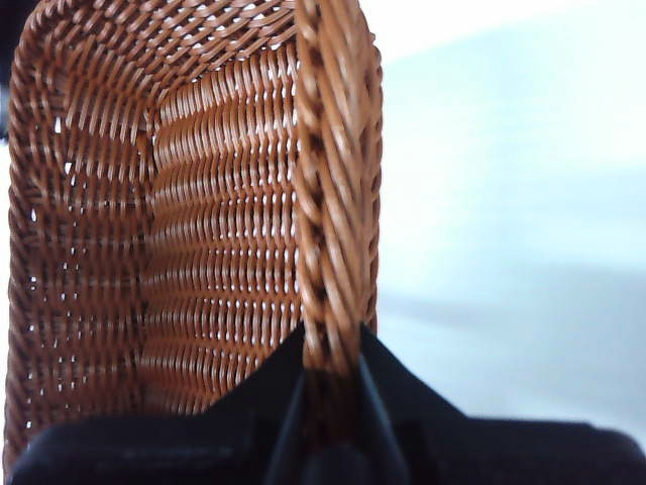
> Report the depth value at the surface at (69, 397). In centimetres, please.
about 22.5 centimetres
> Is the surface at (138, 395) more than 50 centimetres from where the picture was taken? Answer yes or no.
no
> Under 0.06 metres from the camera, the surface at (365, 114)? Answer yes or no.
no
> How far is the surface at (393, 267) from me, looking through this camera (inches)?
about 11.0 inches
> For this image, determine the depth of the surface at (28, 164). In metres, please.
about 0.222 metres
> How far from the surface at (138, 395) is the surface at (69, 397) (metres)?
about 0.035 metres
